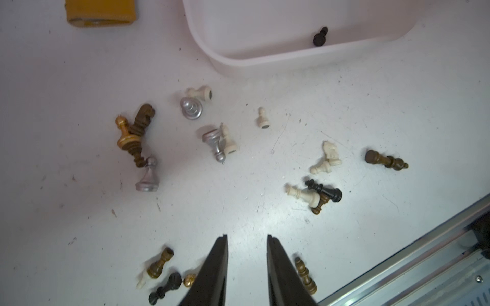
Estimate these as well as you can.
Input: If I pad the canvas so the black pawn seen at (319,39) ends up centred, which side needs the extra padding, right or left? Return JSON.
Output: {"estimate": "right"}
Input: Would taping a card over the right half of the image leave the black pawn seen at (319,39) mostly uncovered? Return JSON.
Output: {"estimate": "no"}
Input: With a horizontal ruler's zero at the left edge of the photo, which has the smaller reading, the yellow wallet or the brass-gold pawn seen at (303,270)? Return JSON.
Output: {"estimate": "the yellow wallet"}
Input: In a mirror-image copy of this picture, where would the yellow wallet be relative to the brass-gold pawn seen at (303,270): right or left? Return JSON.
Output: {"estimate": "right"}
